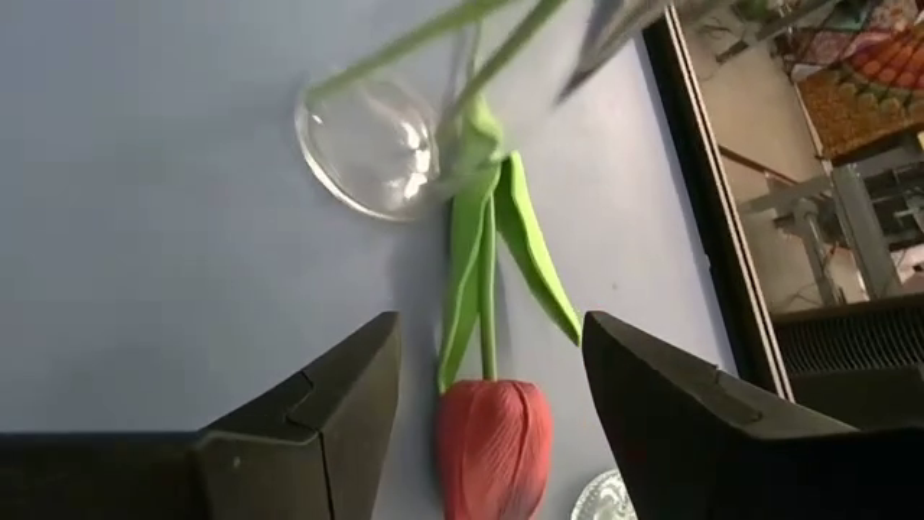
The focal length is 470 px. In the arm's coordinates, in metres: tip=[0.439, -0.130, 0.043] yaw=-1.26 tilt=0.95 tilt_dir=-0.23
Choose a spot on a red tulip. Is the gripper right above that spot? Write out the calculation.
Red tulip: at (494, 428)
Going straight down, the gripper lands at: (403, 365)
Offset right in the image ≈ 0.015 m
Offset up in the image ≈ -0.019 m
Image right, in the arm's axes = (cos(yaw), sin(yaw)) = (cos(-1.26), sin(-1.26)) = (0.306, -0.952)
Image up, in the arm's axes = (-sin(yaw), cos(yaw)) = (0.952, 0.306)
Move = offset right × image right + offset up × image up = 0.015 × (0.306, -0.952) + (-0.019) × (0.952, 0.306) = (-0.013, -0.020) m
Target = tip + move = (0.439, -0.130) + (-0.013, -0.020) = (0.426, -0.150) m
Distance to move = √((-0.013)² + (-0.020)²) = 0.024 m
Lined up (within 0.02 m)? 0.024 ≥ 0.02, so no
